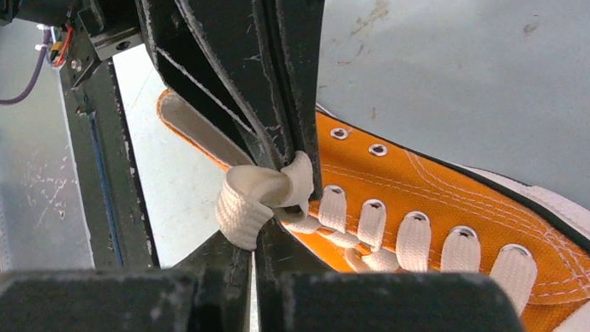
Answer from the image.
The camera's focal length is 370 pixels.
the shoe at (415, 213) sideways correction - 6.5 centimeters right
